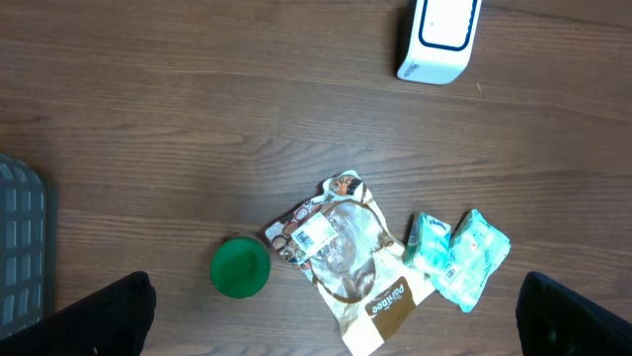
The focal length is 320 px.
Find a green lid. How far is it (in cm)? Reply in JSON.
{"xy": [240, 265], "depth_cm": 35.7}
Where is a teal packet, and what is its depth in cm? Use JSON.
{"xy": [481, 246], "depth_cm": 45.4}
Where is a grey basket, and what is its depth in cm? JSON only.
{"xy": [27, 221], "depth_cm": 34.2}
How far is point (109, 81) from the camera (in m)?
0.434
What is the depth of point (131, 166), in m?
0.428
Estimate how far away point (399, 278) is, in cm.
43.4
